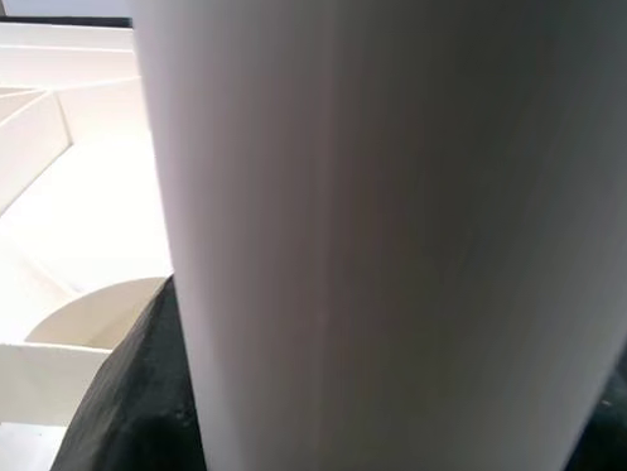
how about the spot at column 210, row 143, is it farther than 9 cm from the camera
No.
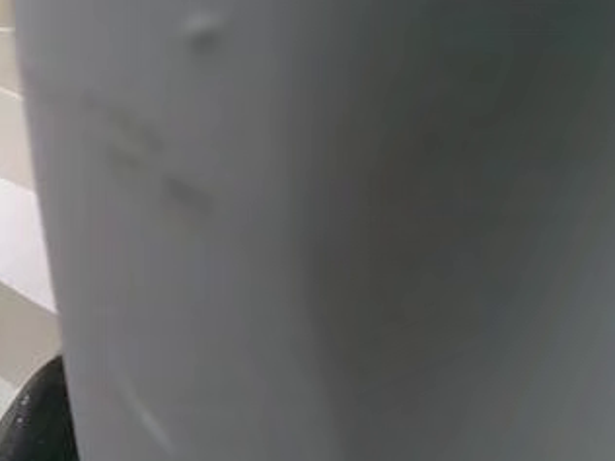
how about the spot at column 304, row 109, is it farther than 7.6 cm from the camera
No.
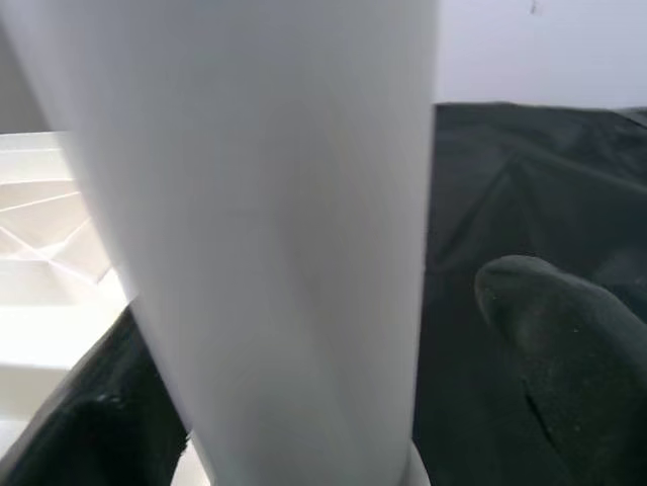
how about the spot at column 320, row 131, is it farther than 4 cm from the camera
Yes.
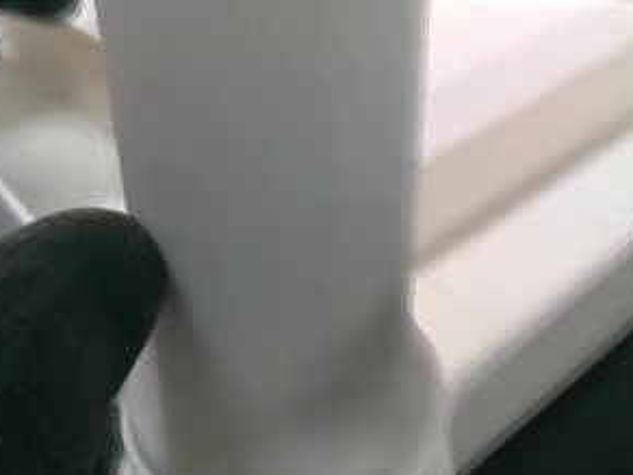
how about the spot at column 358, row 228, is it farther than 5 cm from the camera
Yes.
